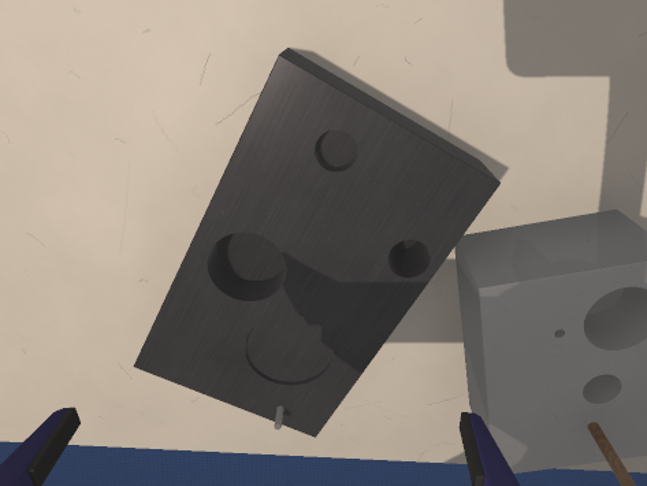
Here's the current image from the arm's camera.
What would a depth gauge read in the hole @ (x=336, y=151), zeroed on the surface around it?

9 mm

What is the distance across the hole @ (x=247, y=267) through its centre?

42 mm

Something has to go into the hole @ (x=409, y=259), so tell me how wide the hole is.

23 mm

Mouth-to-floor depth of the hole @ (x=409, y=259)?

35 mm

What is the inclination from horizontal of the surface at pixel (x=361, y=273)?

0°

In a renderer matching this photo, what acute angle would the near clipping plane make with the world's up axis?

64°

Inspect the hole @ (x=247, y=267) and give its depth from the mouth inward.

22 mm

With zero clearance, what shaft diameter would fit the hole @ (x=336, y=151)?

20 mm

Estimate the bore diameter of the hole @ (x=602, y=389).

21 mm

